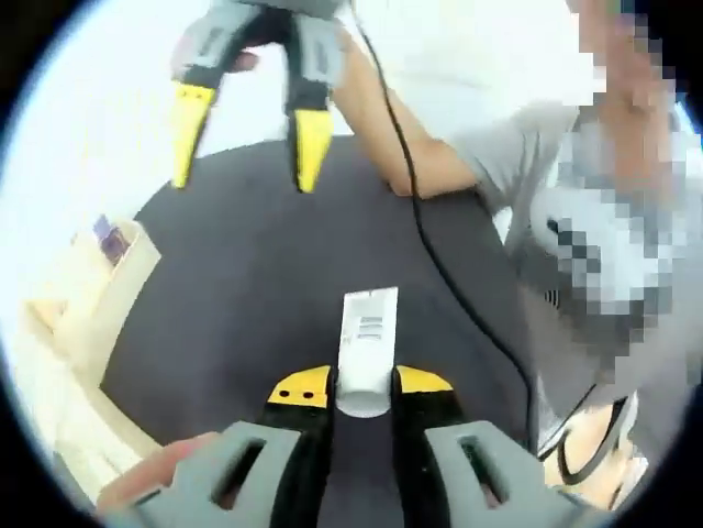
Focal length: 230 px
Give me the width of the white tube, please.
1.1 inches.
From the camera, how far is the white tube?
4.7 inches.
